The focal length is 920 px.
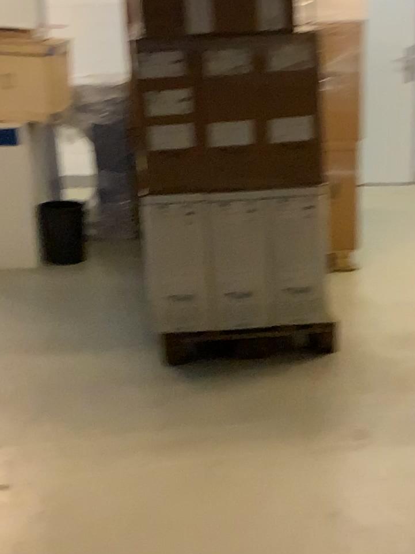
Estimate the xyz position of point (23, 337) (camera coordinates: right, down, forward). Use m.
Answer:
(-0.88, 0.29, 4.44)

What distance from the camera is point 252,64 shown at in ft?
12.2

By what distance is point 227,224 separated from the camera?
3.87m

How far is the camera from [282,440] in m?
3.29

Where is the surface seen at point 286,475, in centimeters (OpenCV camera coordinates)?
(27, 66, 306)

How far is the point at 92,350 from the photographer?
4229mm

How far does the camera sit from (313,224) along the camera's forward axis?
3.90 metres

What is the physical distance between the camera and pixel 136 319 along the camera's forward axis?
4.60 m

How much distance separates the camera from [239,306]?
13.0 ft

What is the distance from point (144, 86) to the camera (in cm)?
372

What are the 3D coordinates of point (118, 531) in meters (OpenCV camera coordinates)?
(-0.27, 0.77, 2.79)

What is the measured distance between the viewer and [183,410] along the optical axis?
140 inches
